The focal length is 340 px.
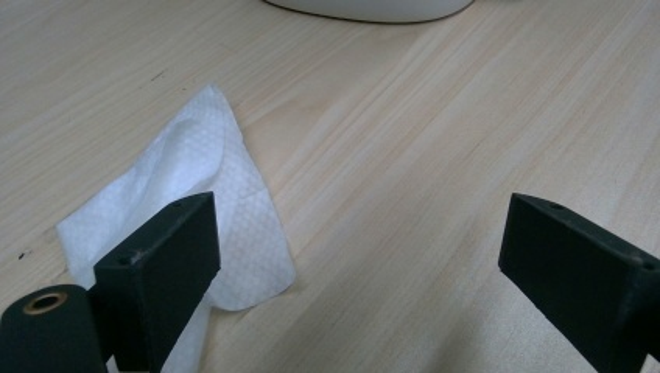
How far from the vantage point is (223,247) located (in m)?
0.133

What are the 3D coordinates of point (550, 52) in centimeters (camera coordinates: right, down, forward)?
(12.2, -7.5, 18.6)

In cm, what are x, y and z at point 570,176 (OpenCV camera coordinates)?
(10.3, -0.5, 14.4)

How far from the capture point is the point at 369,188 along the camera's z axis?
15.1cm

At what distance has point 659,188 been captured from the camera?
5.38 inches

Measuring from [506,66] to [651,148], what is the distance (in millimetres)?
75

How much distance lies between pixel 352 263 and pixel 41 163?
177mm

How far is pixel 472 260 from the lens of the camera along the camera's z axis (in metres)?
0.129

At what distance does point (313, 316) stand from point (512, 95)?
0.474 ft

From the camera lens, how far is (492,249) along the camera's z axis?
13.1 centimetres

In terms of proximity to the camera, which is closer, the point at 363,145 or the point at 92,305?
the point at 92,305

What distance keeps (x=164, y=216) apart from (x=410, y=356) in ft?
0.298

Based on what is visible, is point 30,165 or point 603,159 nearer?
point 603,159

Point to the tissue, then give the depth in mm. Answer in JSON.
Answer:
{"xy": [243, 224], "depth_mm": 138}

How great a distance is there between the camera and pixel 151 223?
0.256ft

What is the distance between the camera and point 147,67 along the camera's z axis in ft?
0.713

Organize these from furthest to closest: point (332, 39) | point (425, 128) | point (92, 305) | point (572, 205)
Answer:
1. point (332, 39)
2. point (425, 128)
3. point (572, 205)
4. point (92, 305)

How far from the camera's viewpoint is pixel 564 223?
2.83 inches
